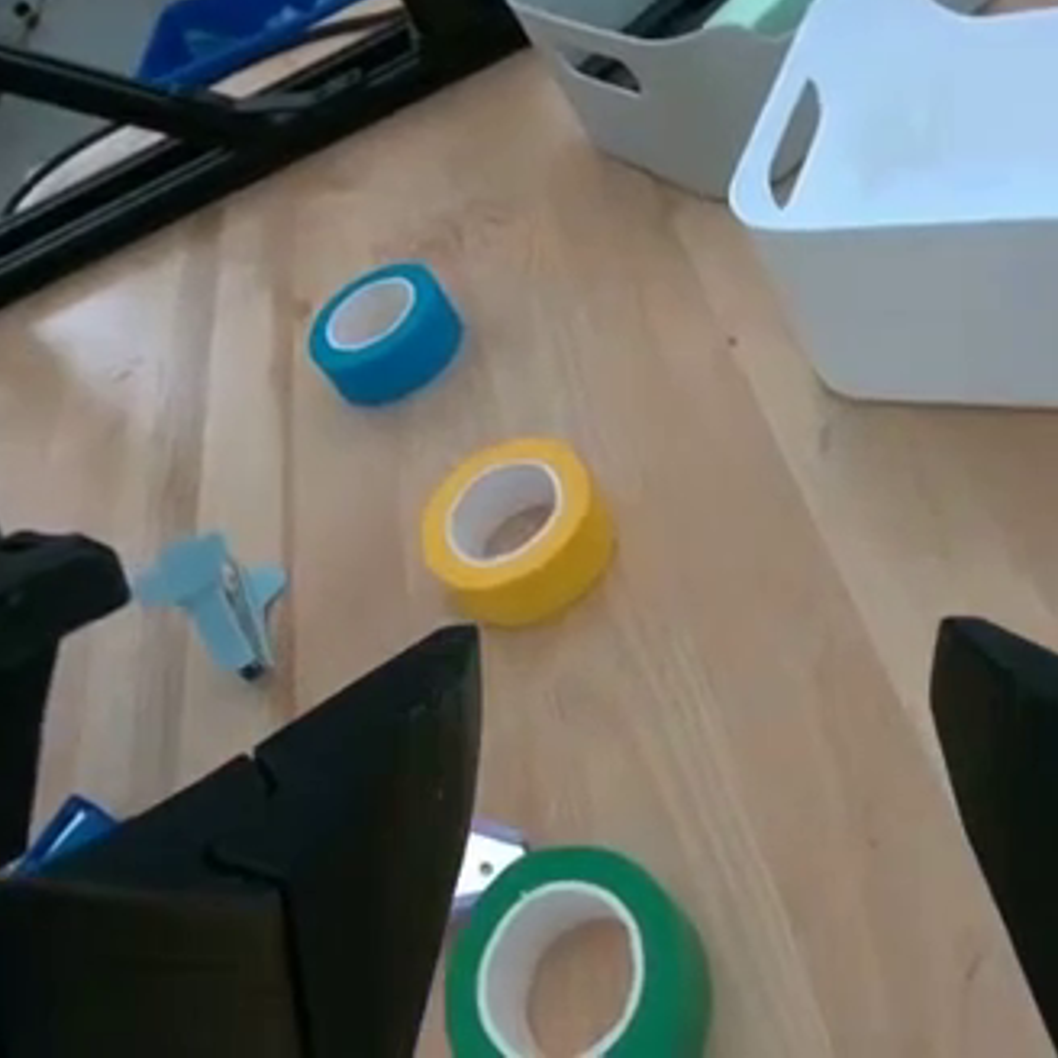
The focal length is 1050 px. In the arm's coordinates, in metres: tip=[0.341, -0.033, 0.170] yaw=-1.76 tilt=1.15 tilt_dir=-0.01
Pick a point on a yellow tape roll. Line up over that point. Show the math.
Yellow tape roll: at (517, 575)
Spot straight below the gripper: below the image
Error right in the image ≈ -0.098 m
Error up in the image ≈ 0.141 m
Image right, in the arm's axes = (cos(yaw), sin(yaw)) = (cos(-1.76), sin(-1.76)) = (-0.188, -0.982)
Image up, in the arm's axes = (-sin(yaw), cos(yaw)) = (0.982, -0.188)
Move = error right · image right + error up · image up = -0.098 · (-0.188, -0.982) + 0.141 · (0.982, -0.188) = (0.157, 0.070) m
New position = tip + move = (0.341, -0.033) + (0.157, 0.070) = (0.498, 0.037) m
Length of the move = √(0.157² + 0.070²) = 0.172 m
Lined up before the move (within 0.02 m)? 0.172 ≥ 0.02, so no
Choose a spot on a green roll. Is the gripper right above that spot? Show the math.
Green roll: at (569, 885)
Spot straight below the gripper: below the image
Error right in the image ≈ -0.080 m
Error up in the image ≈ 0.043 m
Image right, in the arm's axes = (cos(yaw), sin(yaw)) = (cos(-1.76), sin(-1.76)) = (-0.188, -0.982)
Image up, in the arm's axes = (-sin(yaw), cos(yaw)) = (0.982, -0.188)
Move = error right · image right + error up · image up = -0.080 · (-0.188, -0.982) + 0.043 · (0.982, -0.188) = (0.057, 0.070) m
New position = tip + move = (0.341, -0.033) + (0.057, 0.070) = (0.398, 0.037) m
Length of the move = √(0.057² + 0.070²) = 0.090 m
Lined up (within 0.02 m)? 0.090 ≥ 0.02, so no
